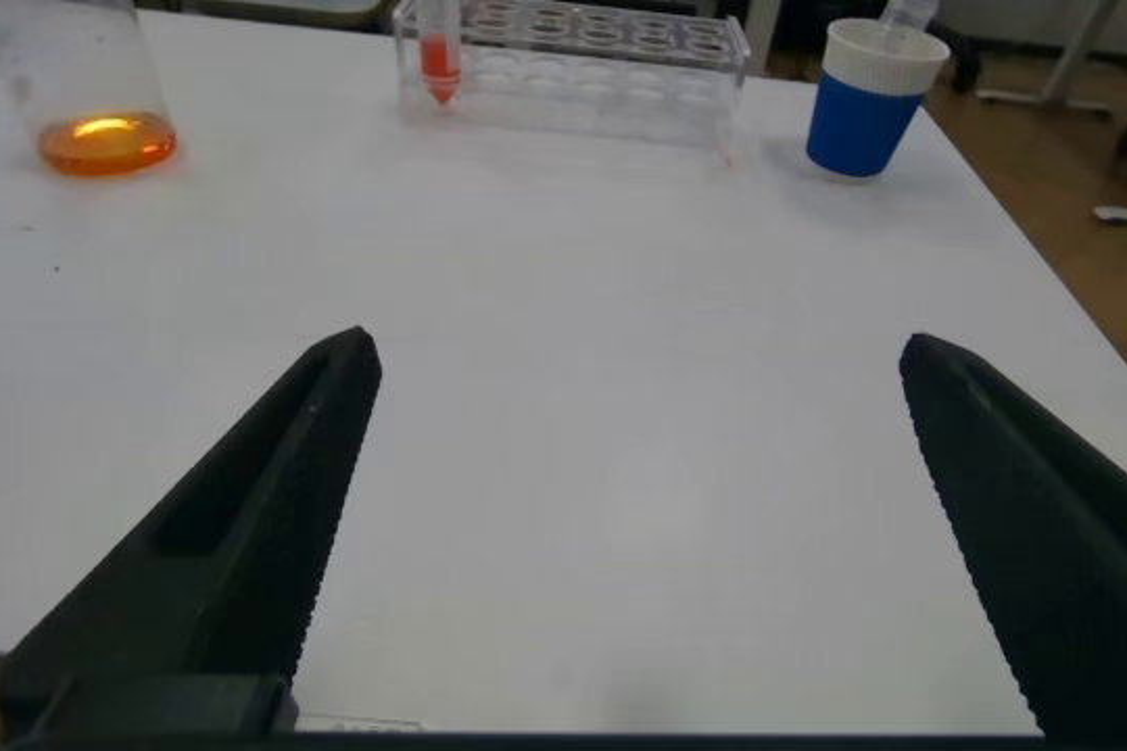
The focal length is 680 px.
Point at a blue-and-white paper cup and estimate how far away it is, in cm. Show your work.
Pixel: (875, 84)
Edge pixels: (857, 175), (887, 49)
Size in pixels = sqrt((887 - 857)**2 + (175 - 49)**2) = 130 px
True size ~ 8.5 cm
Depth = focal length * true size / size in pixels = 680 * 8.5 / 130 = 44.5 cm
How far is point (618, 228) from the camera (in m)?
0.414
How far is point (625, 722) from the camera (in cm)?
21.0
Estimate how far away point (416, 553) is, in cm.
24.5
